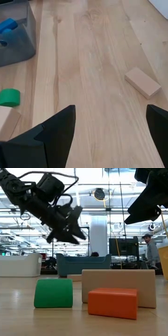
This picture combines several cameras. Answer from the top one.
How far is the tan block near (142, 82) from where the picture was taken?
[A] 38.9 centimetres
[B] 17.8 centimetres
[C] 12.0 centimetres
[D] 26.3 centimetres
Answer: [D] 26.3 centimetres
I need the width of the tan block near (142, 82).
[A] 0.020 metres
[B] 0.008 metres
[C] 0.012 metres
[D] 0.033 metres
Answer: [D] 0.033 metres
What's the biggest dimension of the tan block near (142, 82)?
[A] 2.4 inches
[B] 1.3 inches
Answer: [A] 2.4 inches
